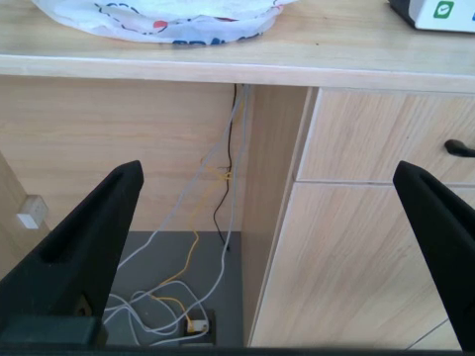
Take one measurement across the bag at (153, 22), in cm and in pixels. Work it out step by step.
Actual size ≈ 20.5 cm
Opposite edges: (58, 22), (273, 22)
Size in pixels = 273 - 58 = 215 px
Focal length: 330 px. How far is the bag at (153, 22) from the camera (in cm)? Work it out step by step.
Distance = focal length * actual size / size in pixels = 330 * 20.5 / 215 = 31.5 cm
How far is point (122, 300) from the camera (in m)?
1.07
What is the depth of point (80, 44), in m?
0.29
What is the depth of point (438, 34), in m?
0.36
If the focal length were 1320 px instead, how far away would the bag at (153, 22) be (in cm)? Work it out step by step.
Distance = focal length * actual size / size in pixels = 1320 * 20.5 / 215 = 125.9 cm
